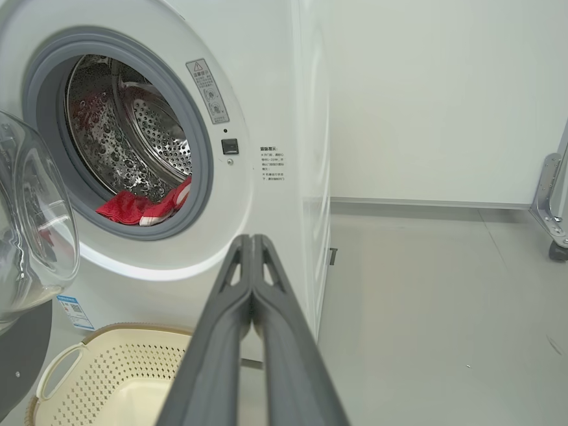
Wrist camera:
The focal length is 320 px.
How far into the scene is the point at [320, 332], counting from the camera?
~68.6 cm.
What depth does the camera see the point at [549, 179] at?
~89.0 cm.
Am I right that the point at [446, 226] is closer to the camera than the point at [303, 290], or not? Reply YES or NO.
NO.
Along the viewing direction, how far away is the point at [480, 372]?
~60.3 cm.
